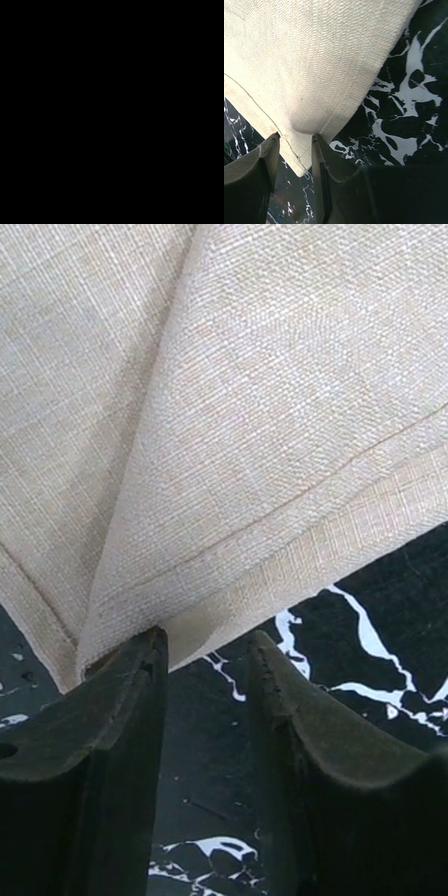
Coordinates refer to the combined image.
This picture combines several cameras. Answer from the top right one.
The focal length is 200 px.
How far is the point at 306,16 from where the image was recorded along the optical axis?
0.112 meters

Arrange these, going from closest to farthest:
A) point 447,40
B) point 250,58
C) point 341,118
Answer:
point 447,40 < point 341,118 < point 250,58

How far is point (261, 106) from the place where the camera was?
0.188 metres

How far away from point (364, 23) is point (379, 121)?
0.057m

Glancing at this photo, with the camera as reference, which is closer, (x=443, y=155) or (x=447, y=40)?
(x=447, y=40)

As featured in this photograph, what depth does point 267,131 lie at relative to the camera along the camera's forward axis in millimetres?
194

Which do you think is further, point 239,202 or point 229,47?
point 229,47

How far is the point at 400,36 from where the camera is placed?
0.096 m

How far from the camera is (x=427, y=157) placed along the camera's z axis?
119 mm

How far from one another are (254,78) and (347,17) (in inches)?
4.33

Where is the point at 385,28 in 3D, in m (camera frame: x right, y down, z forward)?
(0.022, -0.037, 0.095)

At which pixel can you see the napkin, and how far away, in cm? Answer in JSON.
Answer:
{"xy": [293, 69], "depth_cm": 13.6}

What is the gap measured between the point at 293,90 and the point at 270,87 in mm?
32

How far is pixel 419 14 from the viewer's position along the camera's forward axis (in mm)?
90

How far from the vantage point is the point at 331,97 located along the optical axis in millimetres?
128

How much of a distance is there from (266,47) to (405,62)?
97 mm

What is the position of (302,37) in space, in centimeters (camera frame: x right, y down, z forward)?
(-2.0, -4.5, 12.0)

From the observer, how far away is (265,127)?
0.634ft
